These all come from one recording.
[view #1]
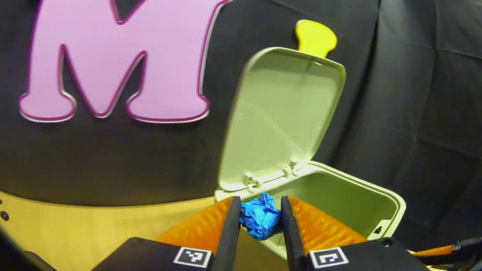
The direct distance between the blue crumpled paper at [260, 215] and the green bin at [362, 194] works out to 0.219 m.
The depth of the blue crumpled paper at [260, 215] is 0.131 m.
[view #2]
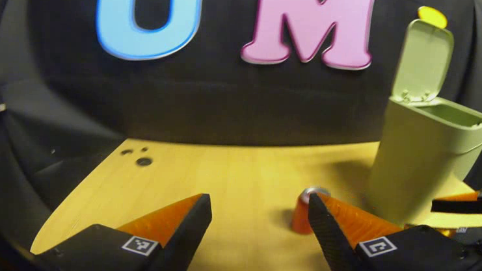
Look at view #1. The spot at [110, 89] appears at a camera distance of 0.288 m.
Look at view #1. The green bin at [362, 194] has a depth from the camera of 0.266 m.
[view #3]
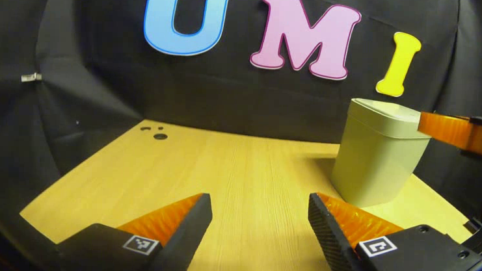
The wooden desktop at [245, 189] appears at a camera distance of 0.530 m.
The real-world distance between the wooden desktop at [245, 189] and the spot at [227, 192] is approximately 0.051 m.
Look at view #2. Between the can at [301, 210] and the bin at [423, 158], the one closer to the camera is the bin.
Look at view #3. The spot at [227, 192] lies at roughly 0.511 m from the camera.
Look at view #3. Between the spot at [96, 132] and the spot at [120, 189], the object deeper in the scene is the spot at [96, 132].
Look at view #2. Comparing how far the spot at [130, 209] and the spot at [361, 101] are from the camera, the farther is the spot at [361, 101].
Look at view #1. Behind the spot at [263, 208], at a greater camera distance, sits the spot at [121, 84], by 0.157 m.
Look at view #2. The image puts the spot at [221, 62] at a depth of 0.498 m.
